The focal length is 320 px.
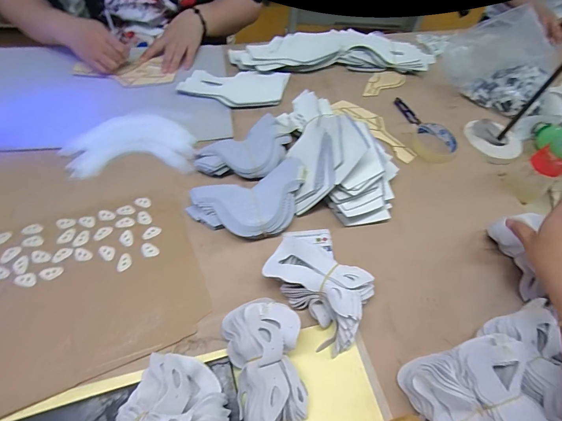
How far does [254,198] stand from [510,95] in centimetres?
65.7

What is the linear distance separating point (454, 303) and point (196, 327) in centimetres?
35.2

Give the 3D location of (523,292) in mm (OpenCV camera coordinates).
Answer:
(349, 118, 454)

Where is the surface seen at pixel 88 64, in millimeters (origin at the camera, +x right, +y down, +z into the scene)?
(-380, -289, 623)

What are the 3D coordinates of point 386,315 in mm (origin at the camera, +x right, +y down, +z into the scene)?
(143, 142, 427)

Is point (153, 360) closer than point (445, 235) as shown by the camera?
Yes

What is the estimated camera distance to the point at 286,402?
1.060 ft

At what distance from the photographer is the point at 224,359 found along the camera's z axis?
1.203 ft

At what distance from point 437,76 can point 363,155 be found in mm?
455

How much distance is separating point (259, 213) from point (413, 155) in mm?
332

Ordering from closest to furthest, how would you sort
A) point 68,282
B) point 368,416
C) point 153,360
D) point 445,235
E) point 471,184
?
1. point 153,360
2. point 368,416
3. point 68,282
4. point 445,235
5. point 471,184

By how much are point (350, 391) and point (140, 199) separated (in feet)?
1.293

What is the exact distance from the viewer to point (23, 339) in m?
0.366

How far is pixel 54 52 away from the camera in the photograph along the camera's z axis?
0.727 metres

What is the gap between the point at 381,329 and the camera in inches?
16.43

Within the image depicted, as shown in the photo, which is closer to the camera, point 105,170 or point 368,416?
point 368,416

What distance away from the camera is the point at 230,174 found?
53.4 centimetres

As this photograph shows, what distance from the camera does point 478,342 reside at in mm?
356

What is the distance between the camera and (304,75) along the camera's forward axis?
70.3 cm

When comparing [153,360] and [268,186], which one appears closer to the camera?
[153,360]

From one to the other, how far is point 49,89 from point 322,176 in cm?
68.8

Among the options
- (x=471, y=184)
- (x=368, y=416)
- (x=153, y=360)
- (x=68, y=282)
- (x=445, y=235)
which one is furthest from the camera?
(x=471, y=184)

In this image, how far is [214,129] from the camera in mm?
587
